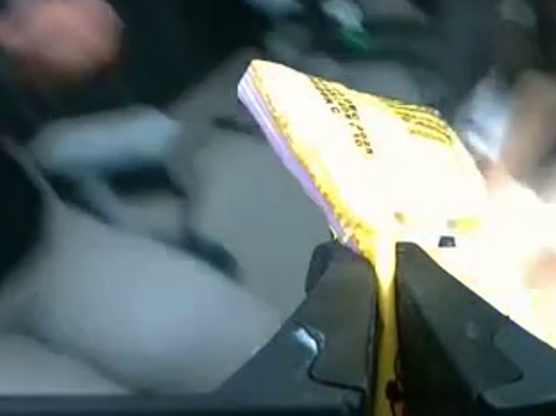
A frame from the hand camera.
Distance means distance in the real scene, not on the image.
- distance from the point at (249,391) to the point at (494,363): 2.7 centimeters
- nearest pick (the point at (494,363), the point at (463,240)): The point at (494,363)
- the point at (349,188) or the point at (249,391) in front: The point at (249,391)
